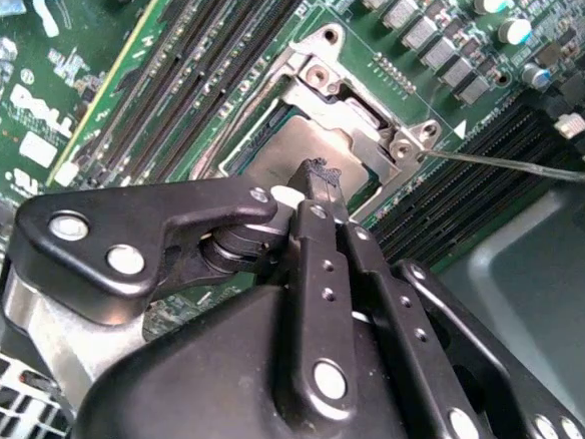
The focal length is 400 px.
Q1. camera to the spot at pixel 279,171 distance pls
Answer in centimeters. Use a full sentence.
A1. Along the camera's viewing axis, the spot at pixel 279,171 is 16.4 centimeters out.

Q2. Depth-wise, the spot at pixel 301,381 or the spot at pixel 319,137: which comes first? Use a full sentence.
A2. Of the spot at pixel 301,381 and the spot at pixel 319,137, the one in front from the camera's view is the spot at pixel 301,381.

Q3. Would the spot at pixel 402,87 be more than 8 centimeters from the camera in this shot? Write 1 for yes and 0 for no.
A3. 1

